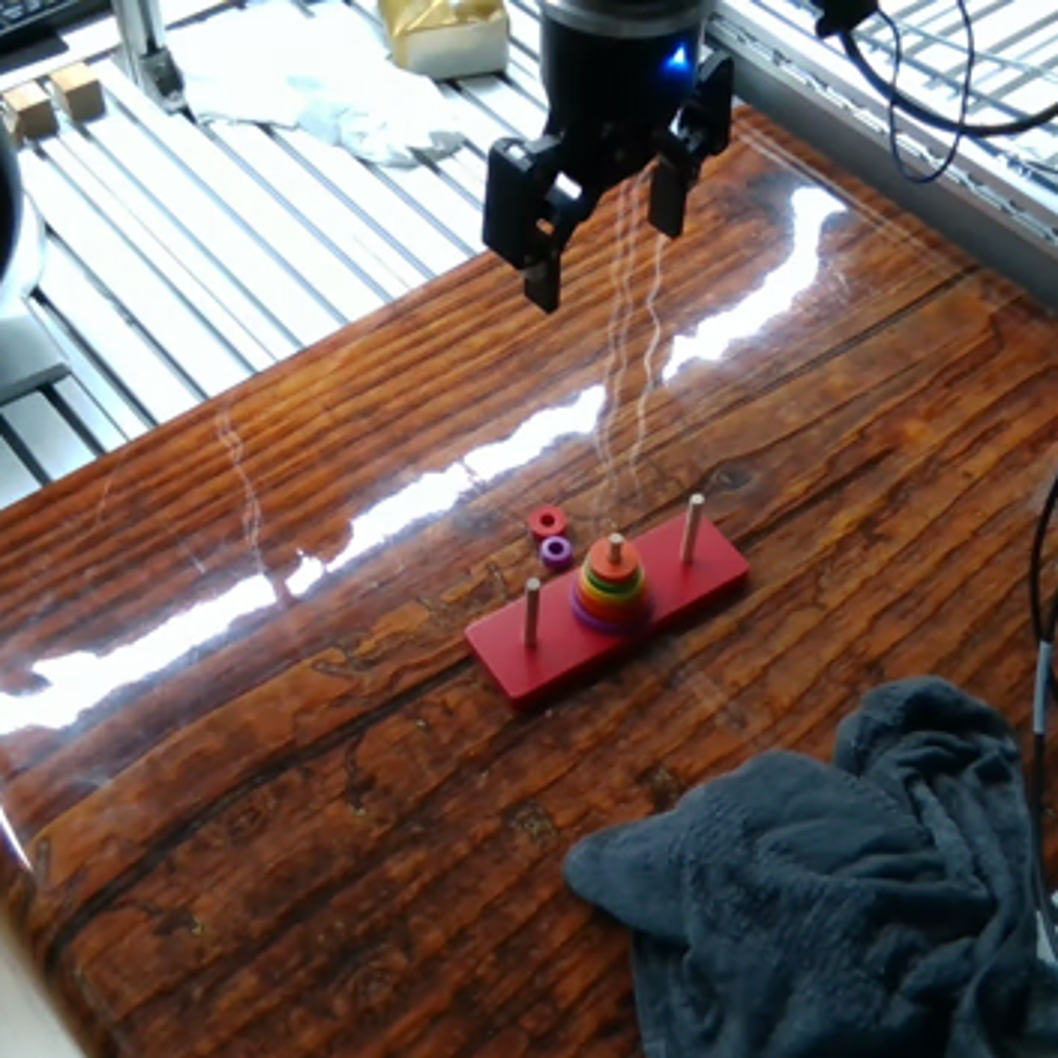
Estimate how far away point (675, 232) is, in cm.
75.5
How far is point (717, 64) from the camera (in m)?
0.69
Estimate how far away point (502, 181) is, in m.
0.66
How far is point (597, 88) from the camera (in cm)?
62.2
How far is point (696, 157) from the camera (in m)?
0.72
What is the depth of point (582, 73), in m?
0.62
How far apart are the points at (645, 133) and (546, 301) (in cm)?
9.8
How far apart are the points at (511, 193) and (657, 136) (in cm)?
8.2
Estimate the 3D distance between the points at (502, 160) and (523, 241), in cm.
4.0
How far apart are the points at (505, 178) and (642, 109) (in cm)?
7.1
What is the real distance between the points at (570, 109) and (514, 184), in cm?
4.3
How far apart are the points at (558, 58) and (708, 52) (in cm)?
10.4
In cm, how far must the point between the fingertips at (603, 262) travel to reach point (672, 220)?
4.5
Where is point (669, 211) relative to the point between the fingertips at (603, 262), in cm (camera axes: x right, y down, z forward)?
3.6, -2.8, 0.5
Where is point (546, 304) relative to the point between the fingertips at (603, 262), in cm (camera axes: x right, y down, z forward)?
-3.0, 2.7, -2.7
